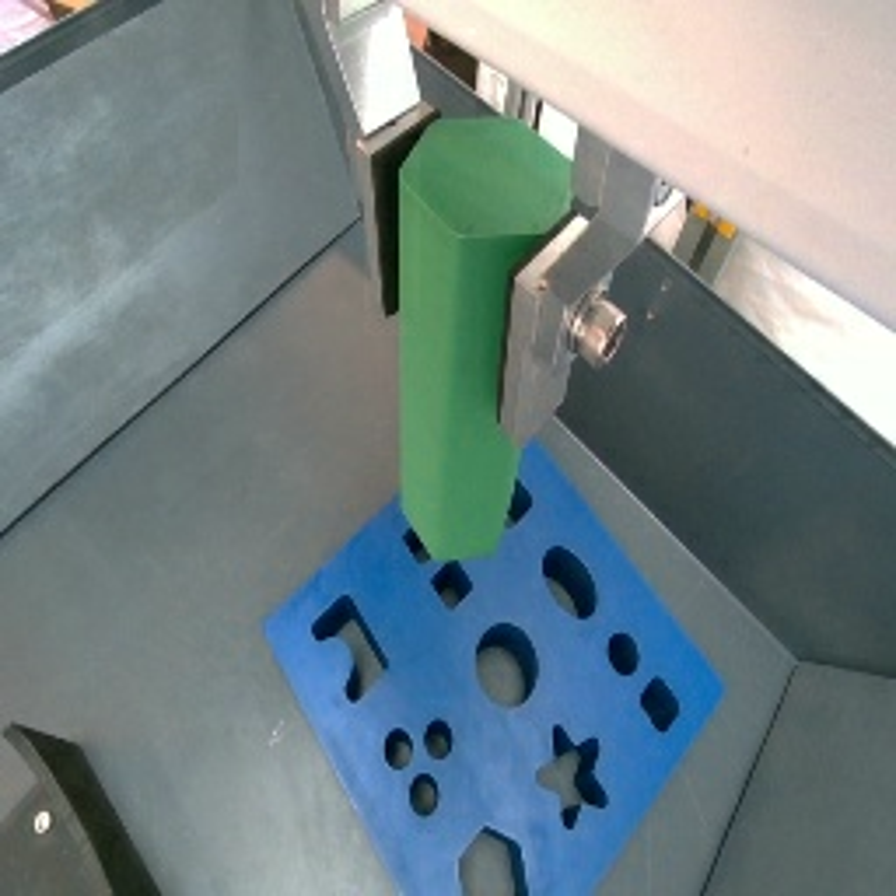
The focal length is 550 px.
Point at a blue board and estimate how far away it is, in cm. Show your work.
Pixel: (383, 652)
Edges: (355, 801), (642, 583)
Apparent size = sqrt((642 - 355)**2 + (801 - 583)**2) = 360 px
Physical size ~ 22.7 cm
Depth = focal length * physical size / apparent size = 550 * 22.7 / 360 = 34.7 cm
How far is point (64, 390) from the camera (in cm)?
45.0
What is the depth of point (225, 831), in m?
0.37
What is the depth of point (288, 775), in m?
0.39
